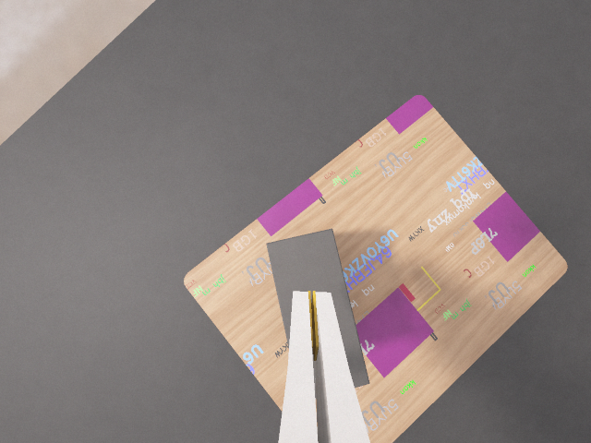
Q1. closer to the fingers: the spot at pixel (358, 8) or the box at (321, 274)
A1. box at (321, 274)

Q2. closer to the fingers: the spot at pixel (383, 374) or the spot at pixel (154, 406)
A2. spot at pixel (383, 374)

